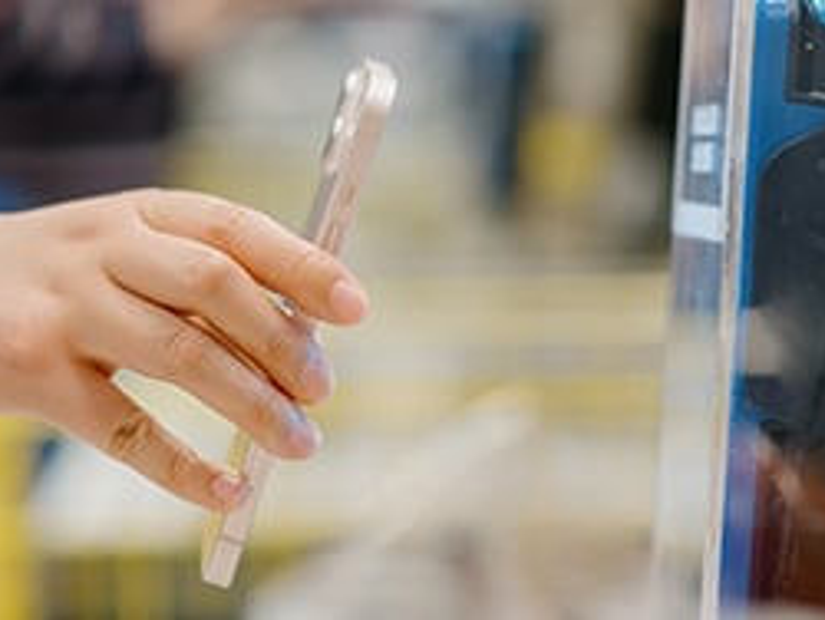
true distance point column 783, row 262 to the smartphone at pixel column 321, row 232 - 12.9 centimeters
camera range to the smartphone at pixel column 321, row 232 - 65.8 centimeters
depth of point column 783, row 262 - 67.2 centimeters
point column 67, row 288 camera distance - 65.2 centimeters
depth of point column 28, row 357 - 64.8 centimeters
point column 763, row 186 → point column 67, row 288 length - 19.2 centimeters
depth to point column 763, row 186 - 66.7 centimeters
